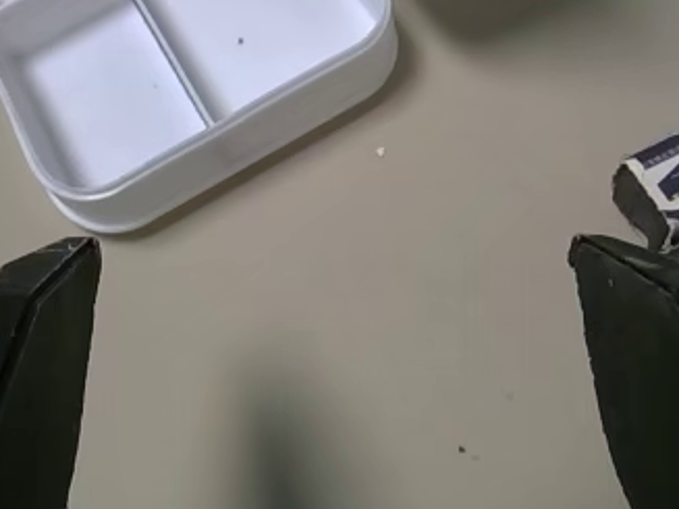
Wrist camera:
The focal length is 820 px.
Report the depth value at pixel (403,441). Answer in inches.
Roughly 6.0 inches.
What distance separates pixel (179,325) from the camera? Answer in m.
Roughly 0.166 metres.
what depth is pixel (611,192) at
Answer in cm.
Roughly 16.6 centimetres.
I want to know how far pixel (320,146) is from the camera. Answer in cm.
Roughly 17.8 centimetres.
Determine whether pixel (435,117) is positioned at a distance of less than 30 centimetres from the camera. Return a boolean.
True
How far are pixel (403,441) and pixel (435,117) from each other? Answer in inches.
Roughly 2.7 inches.
